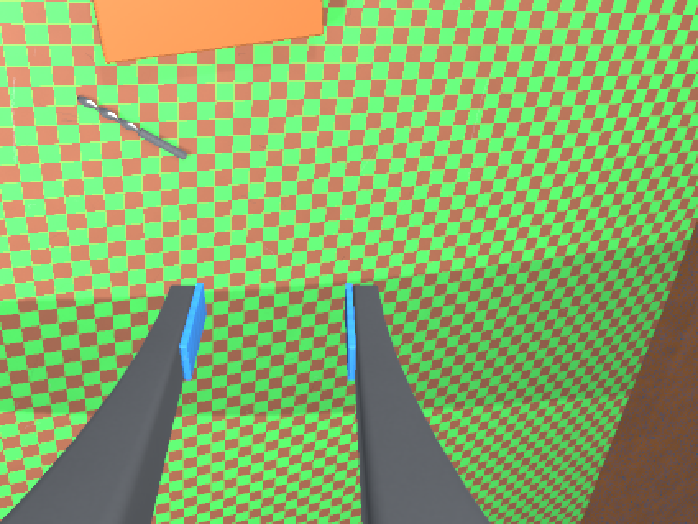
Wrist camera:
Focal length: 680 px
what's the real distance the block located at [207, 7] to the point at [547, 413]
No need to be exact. 56cm.
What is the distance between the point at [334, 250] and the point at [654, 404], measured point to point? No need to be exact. 188cm.
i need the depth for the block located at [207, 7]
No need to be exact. 37cm.
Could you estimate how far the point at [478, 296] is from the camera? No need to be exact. 61cm.
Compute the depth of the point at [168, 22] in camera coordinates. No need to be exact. 36cm.
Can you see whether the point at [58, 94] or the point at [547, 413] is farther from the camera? The point at [547, 413].
